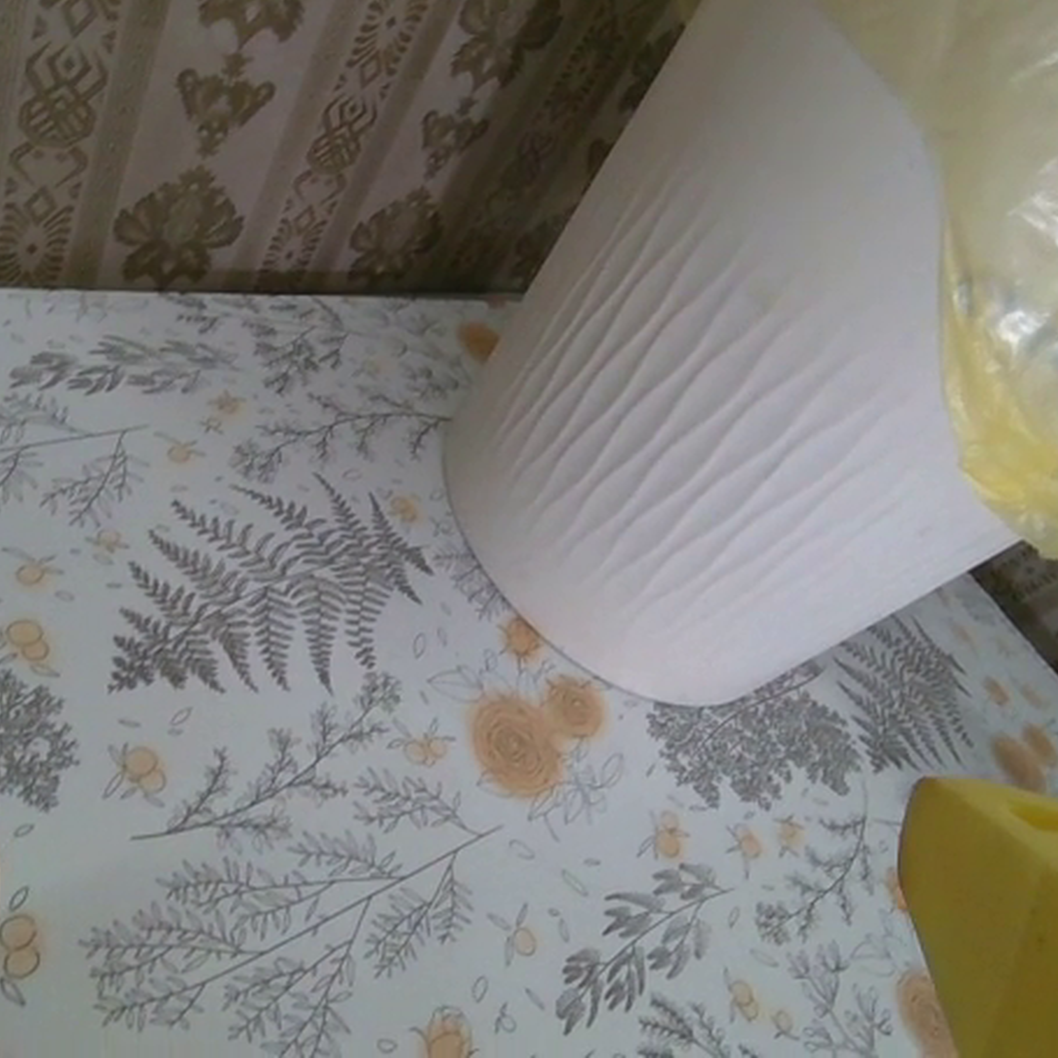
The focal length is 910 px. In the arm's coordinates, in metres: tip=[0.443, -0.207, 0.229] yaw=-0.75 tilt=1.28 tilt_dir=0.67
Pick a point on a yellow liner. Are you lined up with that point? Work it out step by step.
Yellow liner: pixel (1042, 222)
Going straight down, the gripper lands: below the picture
Gap right in the picture ~ 0.156 m
Gap up in the picture ~ 0.177 m
Picture right, in the arm's axes = (cos(yaw), sin(yaw)) = (cos(-0.75), sin(-0.75)) = (0.732, -0.682)
Picture up, in the arm's axes = (-sin(yaw), cos(yaw)) = (0.682, 0.732)
Move = gap right * picture right + gap up * picture up = 0.156 * (0.732, -0.682) + 0.177 * (0.682, 0.732) = (0.235, 0.023) m
Goal = tip + move = (0.443, -0.207) + (0.235, 0.023) = (0.678, -0.184) m
Length of the move = sqrt(0.235**2 + 0.023**2) = 0.236 m
Lined up (within 0.02 m)? 0.236 >= 0.02, so no
